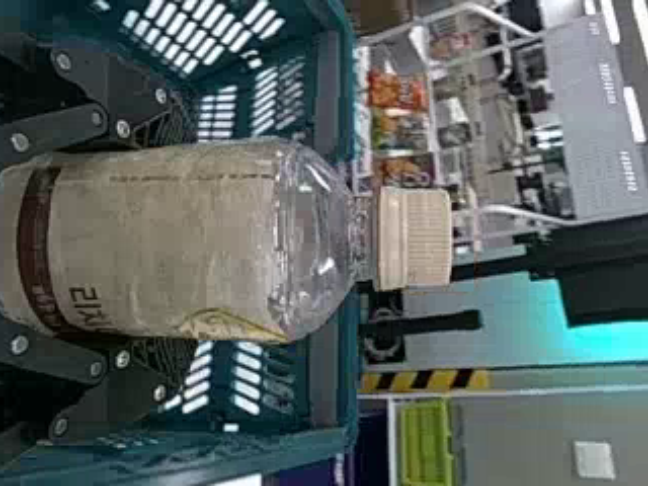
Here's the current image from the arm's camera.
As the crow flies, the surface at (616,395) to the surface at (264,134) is 6 ft.
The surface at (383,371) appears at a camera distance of 7 ft.
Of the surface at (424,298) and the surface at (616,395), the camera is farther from the surface at (424,298).
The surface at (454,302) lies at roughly 7 ft from the camera.
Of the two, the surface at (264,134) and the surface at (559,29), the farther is the surface at (559,29).
